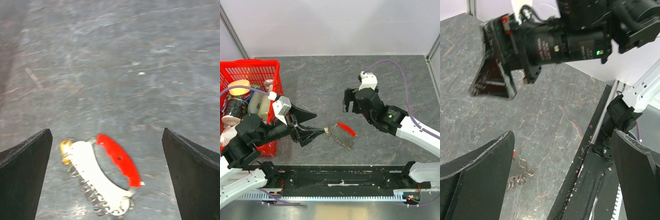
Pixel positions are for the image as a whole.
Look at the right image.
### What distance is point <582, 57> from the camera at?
roughly 26.2 cm

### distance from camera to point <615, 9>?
roughly 22.7 cm

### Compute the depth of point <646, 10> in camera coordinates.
roughly 23.2 cm

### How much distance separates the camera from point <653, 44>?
roughly 69.2 cm

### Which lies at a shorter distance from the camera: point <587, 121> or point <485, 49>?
point <485, 49>

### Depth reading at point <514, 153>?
roughly 51.5 cm

